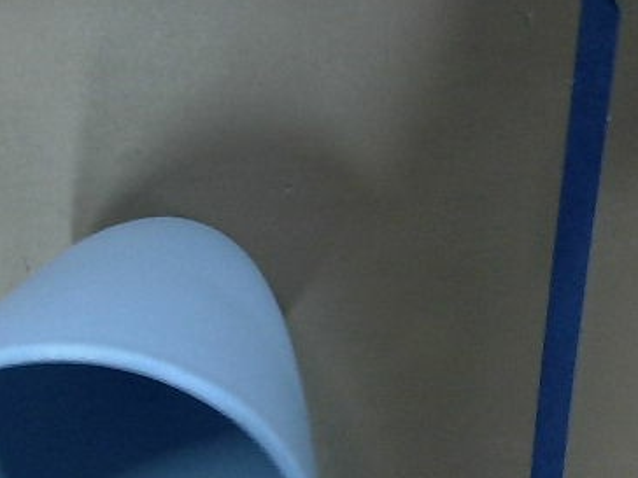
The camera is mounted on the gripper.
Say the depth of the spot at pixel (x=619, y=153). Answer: 0.215m
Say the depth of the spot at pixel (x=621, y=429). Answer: 0.243m
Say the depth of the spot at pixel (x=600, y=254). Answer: 0.224m
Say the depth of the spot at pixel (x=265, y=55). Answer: 0.203m
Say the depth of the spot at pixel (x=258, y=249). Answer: 0.221m
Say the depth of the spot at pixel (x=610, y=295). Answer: 0.228m
